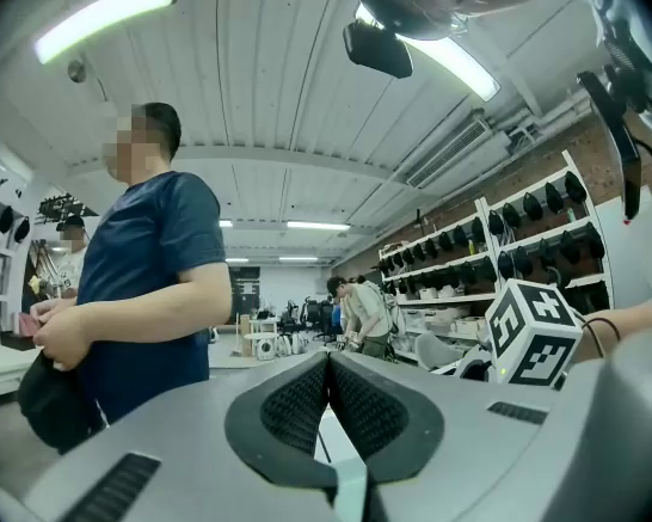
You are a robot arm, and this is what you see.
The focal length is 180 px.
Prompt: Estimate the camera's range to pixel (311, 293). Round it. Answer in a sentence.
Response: In camera coordinates, pixel (311, 293) has a depth of 5.2 meters.

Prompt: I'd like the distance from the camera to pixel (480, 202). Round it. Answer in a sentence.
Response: Pixel (480, 202) is at a depth of 1.6 meters.

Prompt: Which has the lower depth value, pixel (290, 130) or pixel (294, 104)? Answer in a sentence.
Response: When pixel (290, 130) and pixel (294, 104) are compared by distance to the camera, the closer is pixel (294, 104).

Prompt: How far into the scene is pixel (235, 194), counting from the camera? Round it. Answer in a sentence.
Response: Relative to the camera, pixel (235, 194) sits at a depth of 2.8 meters.

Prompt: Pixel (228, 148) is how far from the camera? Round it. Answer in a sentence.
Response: Looking through the camera, pixel (228, 148) is about 1.8 meters away.

